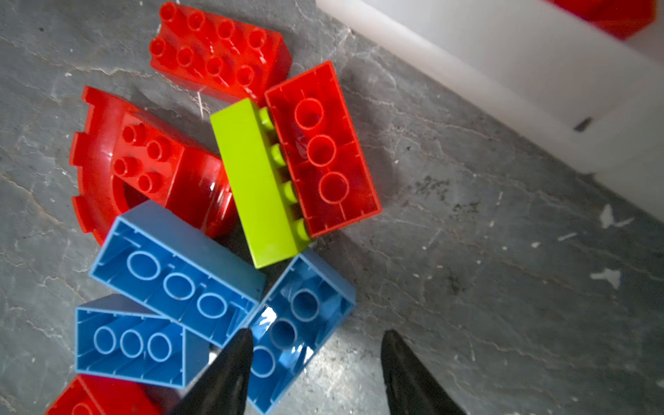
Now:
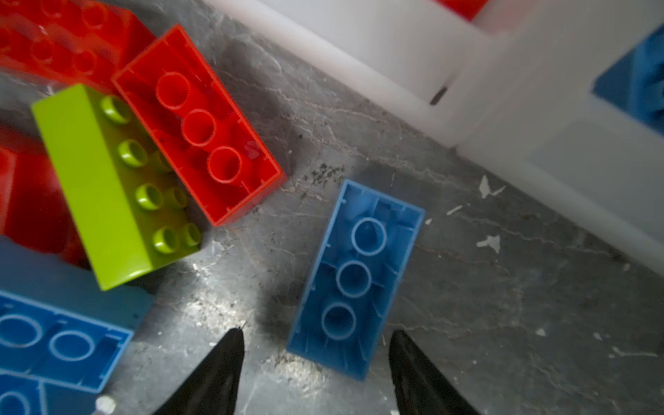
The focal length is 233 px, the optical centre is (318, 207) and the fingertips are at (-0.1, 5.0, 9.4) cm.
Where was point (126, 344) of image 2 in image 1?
[251, 312]
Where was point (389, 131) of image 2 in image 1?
[501, 150]
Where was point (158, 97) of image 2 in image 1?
[295, 116]
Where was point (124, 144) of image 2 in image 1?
[275, 148]
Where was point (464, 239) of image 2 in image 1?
[577, 268]
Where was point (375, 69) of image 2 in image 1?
[518, 95]
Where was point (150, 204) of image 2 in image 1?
[293, 198]
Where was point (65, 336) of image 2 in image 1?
[209, 297]
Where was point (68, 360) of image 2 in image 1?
[206, 316]
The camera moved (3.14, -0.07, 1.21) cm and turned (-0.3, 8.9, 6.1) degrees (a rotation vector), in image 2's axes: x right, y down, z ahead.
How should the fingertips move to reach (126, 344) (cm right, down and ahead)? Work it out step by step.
Match in image 1: (251, 312)
Lens distortion: small
Corrected for the turn = (251, 312) rotated by (0.3, -8.9, -6.1) degrees = (222, 325)
Parallax in x = 222 - 126 = 96 px
Pixels from centre = 222 - 318 = -96 px
Depth = (focal length · move right - pixels from centre · move ahead) / parallax = (233 · 3.14 - (-96) · 1.21) / 96 = (731.62 - (-116.16)) / 96 = 847.78 / 96 = 8.8 cm
Right of the camera ≈ -7.3 cm
Down from the camera ≈ 4.9 cm
From the fingertips = (right, down, depth) - fingertips = (-7.3, 4.9, 8.8) - (-0.1, 5.0, 9.4) = (-7.2, -0.1, -0.6) cm
Between the fingers? no
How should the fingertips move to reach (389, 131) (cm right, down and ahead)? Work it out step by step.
Match in image 1: (501, 150)
Lens distortion: small
Corrected for the turn = (501, 150) rotated by (0.3, -8.9, -6.1) degrees = (443, 139)
Parallax in x = 443 - 389 = 54 px
Pixels from centre = 443 - 318 = 125 px
Depth = (focal length · move right - pixels from centre · move ahead) / parallax = (233 · 3.14 - 125 · 1.21) / 54 = (731.62 - 151.25) / 54 = 580.37 / 54 = 10.7 cm
Right of the camera ≈ 3.3 cm
Down from the camera ≈ -3.3 cm
From the fingertips = (right, down, depth) - fingertips = (3.3, -3.3, 10.7) - (-0.1, 5.0, 9.4) = (3.4, -8.3, 1.3) cm
Between the fingers? no
